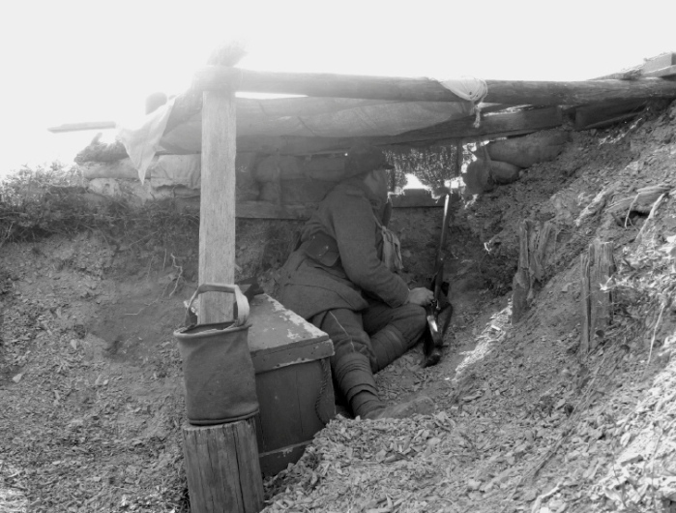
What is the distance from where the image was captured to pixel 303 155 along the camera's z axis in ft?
19.9

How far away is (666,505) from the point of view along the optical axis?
192 cm

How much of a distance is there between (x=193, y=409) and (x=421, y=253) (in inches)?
135

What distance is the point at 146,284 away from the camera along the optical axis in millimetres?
6105

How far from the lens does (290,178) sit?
6215mm

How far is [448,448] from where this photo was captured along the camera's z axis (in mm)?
3172

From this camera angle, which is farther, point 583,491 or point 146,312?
point 146,312

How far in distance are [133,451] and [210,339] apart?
152 centimetres

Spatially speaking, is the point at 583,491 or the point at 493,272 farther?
the point at 493,272

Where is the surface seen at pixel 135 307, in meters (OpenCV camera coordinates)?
(-1.84, 0.46, 5.95)

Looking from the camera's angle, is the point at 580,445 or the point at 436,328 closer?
the point at 580,445

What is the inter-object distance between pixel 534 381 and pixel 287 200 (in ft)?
11.4

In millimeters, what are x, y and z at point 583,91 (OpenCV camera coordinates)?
(1875, -1259, 4992)

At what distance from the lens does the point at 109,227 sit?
246 inches

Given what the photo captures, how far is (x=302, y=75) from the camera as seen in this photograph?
12.9 feet

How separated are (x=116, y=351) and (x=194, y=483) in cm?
250

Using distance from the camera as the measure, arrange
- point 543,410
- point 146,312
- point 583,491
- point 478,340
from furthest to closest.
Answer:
1. point 146,312
2. point 478,340
3. point 543,410
4. point 583,491

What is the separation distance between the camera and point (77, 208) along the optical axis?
624 centimetres

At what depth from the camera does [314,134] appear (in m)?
5.20

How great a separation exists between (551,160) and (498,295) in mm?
1327

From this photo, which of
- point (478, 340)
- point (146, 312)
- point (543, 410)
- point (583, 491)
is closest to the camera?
point (583, 491)

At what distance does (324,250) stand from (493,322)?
145cm

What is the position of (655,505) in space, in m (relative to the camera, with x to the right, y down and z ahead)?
(0.94, 0.74, 1.94)
